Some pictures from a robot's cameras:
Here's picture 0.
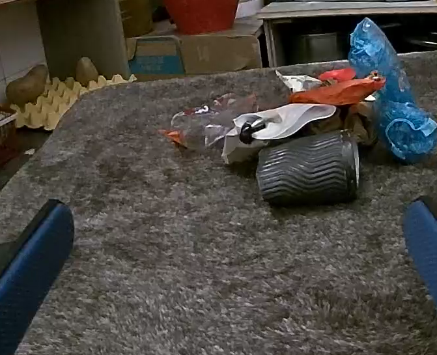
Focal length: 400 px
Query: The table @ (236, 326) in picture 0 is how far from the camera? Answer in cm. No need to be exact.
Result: about 23 cm
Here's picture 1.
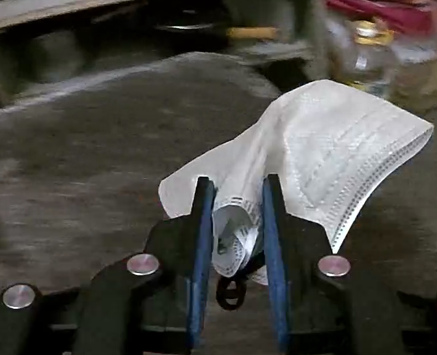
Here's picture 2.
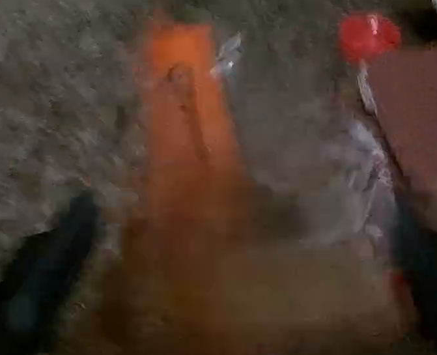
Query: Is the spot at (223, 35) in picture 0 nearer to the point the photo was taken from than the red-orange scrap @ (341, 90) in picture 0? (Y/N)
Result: N
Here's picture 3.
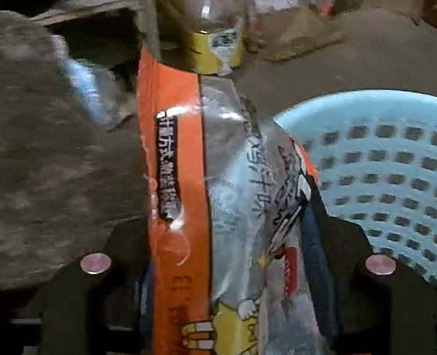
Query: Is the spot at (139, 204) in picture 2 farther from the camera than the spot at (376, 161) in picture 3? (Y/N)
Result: N
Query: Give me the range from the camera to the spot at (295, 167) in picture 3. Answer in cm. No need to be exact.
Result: about 11 cm
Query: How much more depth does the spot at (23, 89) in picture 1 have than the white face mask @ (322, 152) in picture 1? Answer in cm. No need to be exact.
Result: about 73 cm
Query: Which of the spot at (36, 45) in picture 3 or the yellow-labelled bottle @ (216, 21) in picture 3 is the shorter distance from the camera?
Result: the spot at (36, 45) in picture 3
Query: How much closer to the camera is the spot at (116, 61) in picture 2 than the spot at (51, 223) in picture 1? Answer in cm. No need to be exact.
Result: 11 cm
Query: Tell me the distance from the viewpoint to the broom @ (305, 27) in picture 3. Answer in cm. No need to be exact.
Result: about 127 cm
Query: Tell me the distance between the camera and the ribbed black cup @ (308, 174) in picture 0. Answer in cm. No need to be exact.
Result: about 30 cm
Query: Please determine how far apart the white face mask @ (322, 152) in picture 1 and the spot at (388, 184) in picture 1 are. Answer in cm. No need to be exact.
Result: about 18 cm
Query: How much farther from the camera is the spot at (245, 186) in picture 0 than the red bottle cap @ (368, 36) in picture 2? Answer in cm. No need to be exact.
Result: 19 cm
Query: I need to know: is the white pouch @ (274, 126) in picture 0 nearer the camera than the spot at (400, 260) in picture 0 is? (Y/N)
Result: N
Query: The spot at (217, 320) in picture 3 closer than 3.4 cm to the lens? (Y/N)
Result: N
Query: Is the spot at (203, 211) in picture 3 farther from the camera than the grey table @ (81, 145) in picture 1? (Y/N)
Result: N
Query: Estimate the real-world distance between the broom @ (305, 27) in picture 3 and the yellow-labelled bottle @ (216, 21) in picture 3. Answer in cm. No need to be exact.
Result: about 39 cm
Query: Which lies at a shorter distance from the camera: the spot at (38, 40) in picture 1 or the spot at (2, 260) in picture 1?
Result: the spot at (2, 260) in picture 1
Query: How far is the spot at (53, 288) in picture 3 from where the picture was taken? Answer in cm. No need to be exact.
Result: about 8 cm
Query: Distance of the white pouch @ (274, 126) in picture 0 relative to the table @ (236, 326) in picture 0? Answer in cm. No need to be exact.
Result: about 17 cm
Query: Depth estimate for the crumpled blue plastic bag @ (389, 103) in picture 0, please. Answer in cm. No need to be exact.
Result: about 32 cm
